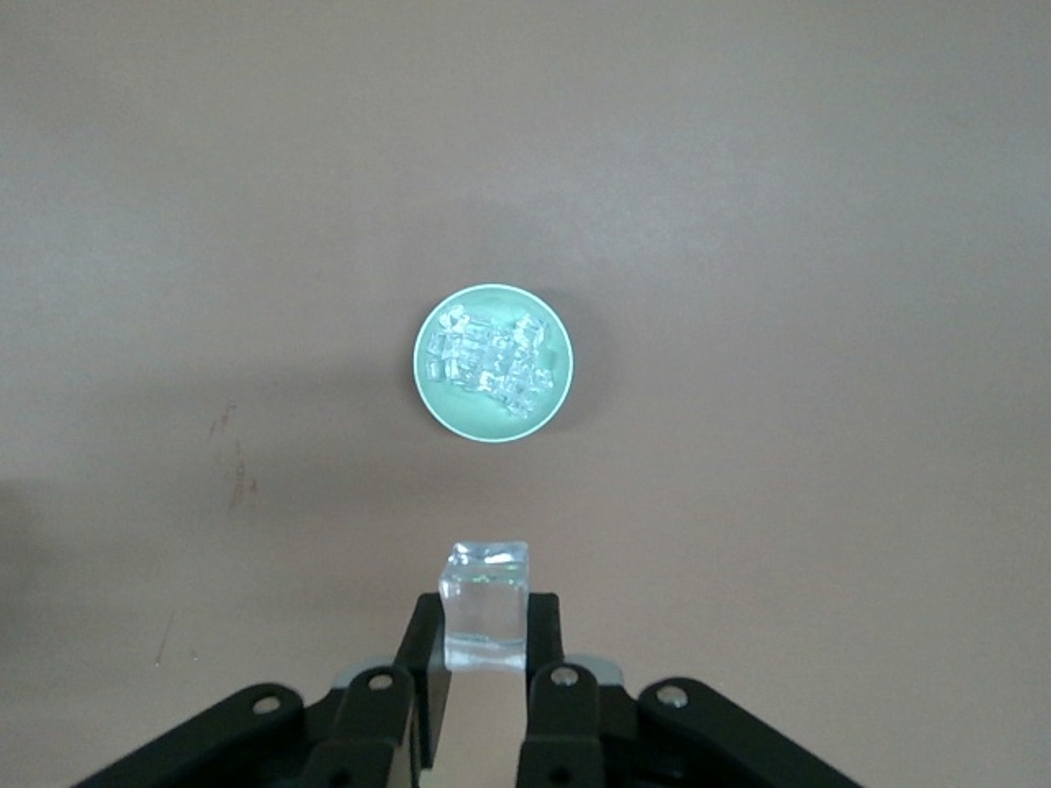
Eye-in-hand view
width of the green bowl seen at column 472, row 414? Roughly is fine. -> Approximately 14 cm.
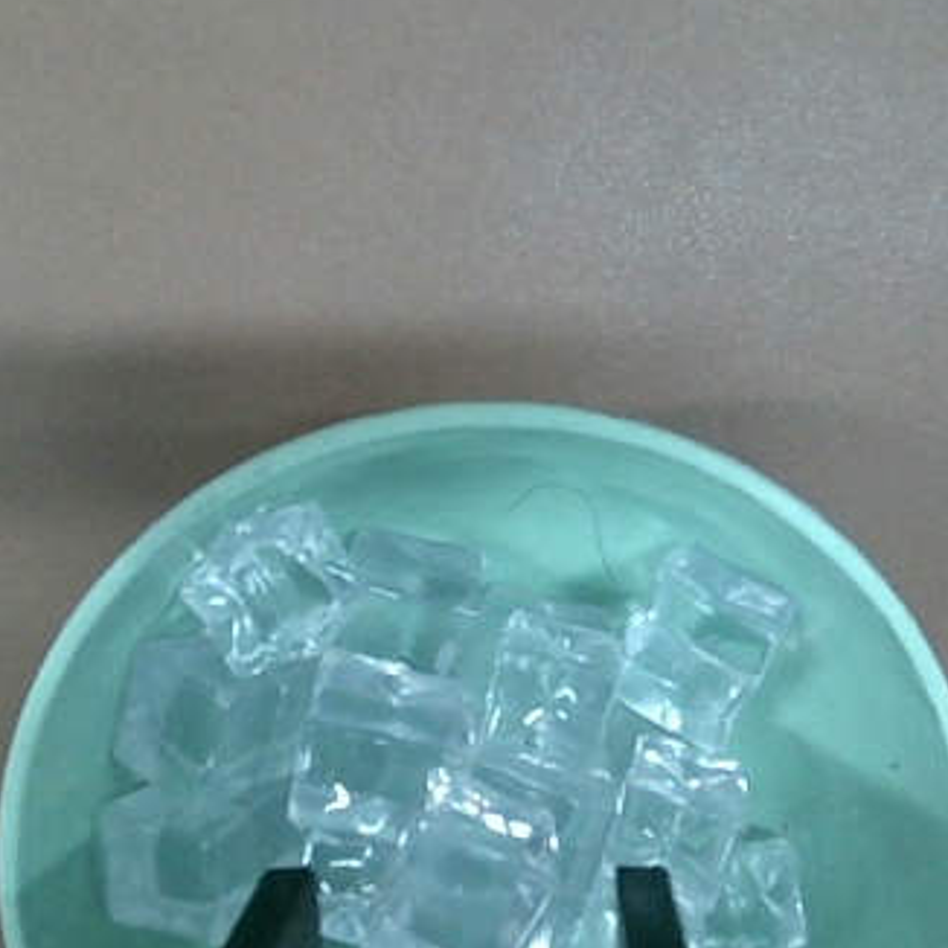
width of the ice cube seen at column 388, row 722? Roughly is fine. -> Approximately 2 cm.
